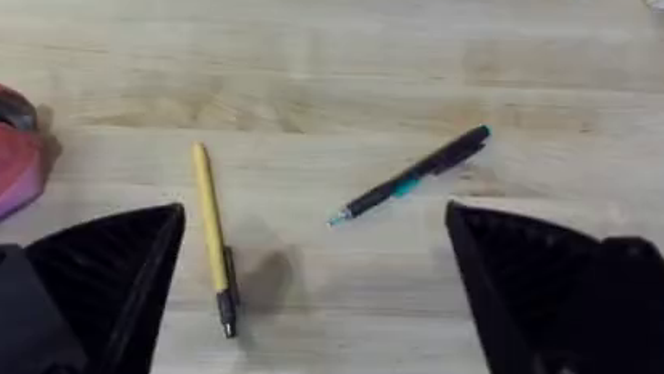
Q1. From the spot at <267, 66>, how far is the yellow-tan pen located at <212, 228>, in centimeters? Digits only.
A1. 13.8

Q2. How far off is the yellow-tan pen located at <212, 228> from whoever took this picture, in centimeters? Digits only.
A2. 42.9

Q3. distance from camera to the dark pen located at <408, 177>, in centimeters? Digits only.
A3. 44.8

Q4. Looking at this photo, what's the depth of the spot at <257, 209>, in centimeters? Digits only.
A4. 44.2

